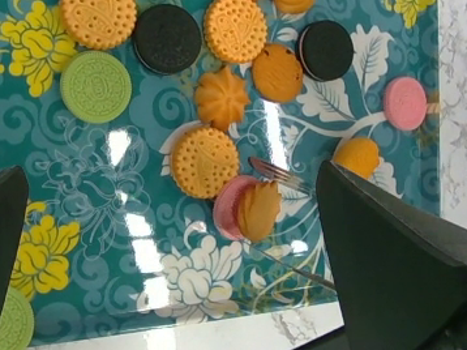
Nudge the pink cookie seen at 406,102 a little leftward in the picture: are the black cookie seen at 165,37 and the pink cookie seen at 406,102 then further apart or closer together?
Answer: Closer together
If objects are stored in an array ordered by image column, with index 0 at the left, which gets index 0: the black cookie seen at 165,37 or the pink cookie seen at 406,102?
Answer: The black cookie
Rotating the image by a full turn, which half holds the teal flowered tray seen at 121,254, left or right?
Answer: Left
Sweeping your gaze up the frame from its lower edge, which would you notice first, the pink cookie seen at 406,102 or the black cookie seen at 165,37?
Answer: The pink cookie
